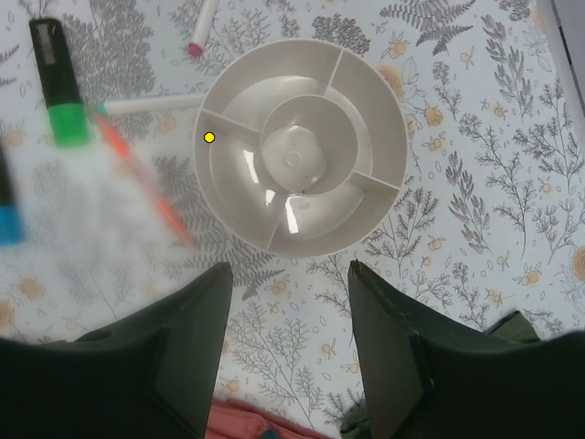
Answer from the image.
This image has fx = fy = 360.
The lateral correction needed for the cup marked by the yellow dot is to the left.
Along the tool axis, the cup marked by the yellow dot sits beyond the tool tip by 13.8 cm.
